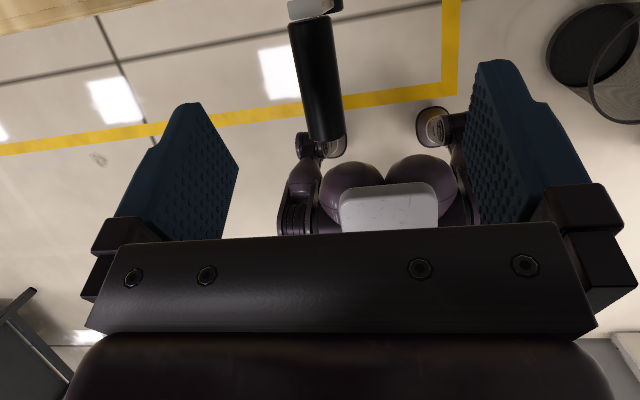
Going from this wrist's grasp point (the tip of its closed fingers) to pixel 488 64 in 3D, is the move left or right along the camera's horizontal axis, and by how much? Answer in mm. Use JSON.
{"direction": "right", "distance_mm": 45}

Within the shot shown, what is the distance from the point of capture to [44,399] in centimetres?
196.5

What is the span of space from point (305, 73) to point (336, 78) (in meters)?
0.016

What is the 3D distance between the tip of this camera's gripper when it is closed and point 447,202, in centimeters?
59.3

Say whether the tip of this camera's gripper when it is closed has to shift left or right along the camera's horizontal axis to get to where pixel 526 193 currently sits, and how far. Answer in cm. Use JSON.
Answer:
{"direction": "right", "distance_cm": 4.1}

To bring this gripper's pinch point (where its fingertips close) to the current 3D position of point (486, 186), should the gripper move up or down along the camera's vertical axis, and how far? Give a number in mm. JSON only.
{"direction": "down", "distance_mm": 25}

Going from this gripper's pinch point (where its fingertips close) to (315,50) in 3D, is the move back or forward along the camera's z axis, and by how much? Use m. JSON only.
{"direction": "forward", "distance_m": 0.031}

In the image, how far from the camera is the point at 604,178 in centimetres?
116.2

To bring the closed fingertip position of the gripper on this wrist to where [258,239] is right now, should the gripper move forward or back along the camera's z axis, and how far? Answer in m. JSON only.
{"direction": "back", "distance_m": 0.055}

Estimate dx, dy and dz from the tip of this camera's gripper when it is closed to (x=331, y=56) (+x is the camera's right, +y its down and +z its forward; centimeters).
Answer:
(-0.1, -4.2, 3.6)

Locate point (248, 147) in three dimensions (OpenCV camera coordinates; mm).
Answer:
(-272, -199, 1266)

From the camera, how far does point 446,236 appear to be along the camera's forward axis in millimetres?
65

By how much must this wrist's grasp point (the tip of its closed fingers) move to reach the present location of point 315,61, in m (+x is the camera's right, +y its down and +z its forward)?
(-0.008, -0.038, 0.033)

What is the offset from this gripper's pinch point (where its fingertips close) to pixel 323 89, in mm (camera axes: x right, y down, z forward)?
(-5, -27, 40)

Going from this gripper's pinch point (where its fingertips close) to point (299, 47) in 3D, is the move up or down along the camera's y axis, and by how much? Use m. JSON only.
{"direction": "up", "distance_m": 0.044}

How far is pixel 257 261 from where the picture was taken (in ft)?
0.229

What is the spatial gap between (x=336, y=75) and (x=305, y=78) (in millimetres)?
16

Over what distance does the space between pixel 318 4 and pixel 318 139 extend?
6.4 centimetres

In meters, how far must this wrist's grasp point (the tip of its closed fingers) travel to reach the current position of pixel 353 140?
1.093

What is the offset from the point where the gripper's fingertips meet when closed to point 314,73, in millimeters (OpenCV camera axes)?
(-9, -33, 36)
